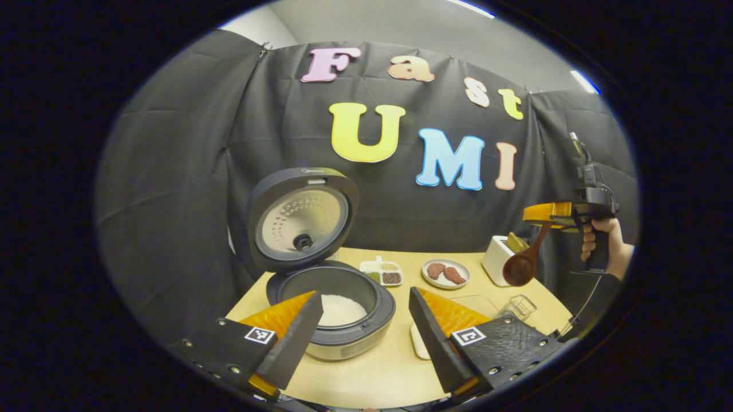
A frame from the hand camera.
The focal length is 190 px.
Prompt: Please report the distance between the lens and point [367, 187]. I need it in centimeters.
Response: The depth is 84.9 cm.

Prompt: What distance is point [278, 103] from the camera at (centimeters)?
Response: Approximately 71.3 cm.

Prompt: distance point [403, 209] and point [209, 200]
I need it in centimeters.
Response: Estimated: 96.8 cm.

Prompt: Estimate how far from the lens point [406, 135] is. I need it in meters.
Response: 0.786 m.

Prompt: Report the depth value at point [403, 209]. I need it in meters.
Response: I'd say 0.877 m.

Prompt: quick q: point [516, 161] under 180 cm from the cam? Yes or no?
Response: yes

